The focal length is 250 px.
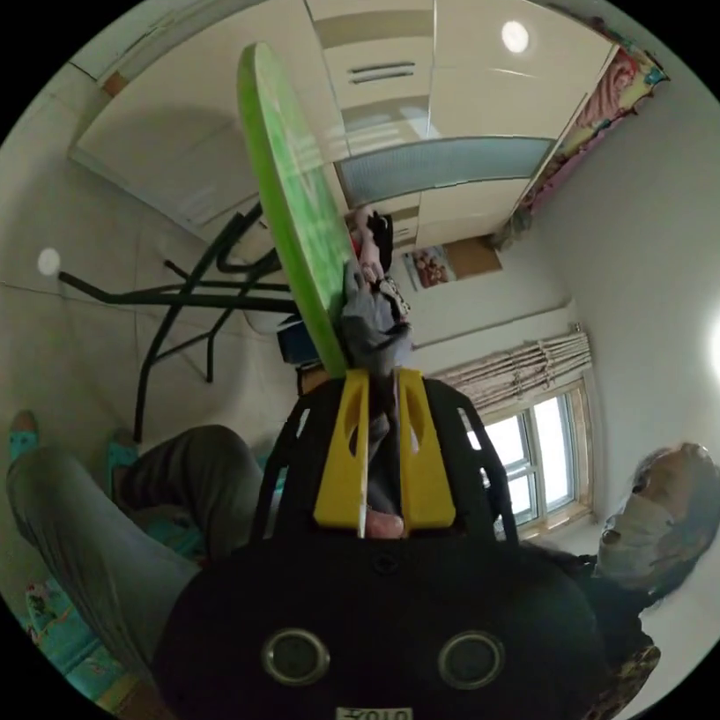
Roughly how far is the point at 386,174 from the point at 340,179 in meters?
0.303

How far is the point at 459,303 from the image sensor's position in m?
2.756

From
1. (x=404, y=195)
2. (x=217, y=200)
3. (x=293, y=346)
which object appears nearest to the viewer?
(x=217, y=200)

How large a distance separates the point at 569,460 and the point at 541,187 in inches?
140.90

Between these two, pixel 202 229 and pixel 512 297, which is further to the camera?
pixel 512 297

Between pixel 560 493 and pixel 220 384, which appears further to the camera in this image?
pixel 560 493

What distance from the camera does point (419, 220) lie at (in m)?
1.999

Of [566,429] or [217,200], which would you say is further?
[566,429]

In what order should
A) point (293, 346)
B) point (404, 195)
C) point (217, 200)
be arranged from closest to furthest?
point (217, 200) → point (404, 195) → point (293, 346)

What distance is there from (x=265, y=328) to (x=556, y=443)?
12.823ft

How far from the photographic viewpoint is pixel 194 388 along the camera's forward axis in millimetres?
1107

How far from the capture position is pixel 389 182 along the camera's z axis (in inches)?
56.39

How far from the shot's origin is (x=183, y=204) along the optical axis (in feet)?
3.289

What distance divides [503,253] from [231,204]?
9.908 feet

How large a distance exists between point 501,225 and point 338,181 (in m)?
2.036

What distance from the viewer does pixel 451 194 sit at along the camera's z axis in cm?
166.2

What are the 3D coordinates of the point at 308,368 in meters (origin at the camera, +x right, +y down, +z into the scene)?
(-0.520, 0.086, 2.441)

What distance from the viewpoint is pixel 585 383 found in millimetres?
2361

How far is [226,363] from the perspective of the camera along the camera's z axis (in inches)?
56.40

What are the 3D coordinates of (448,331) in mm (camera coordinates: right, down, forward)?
(1017, -334, 2752)

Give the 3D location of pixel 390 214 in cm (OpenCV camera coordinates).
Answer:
(23.6, -118.9, 182.4)

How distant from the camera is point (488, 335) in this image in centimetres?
260.4

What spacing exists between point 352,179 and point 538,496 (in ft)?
13.843
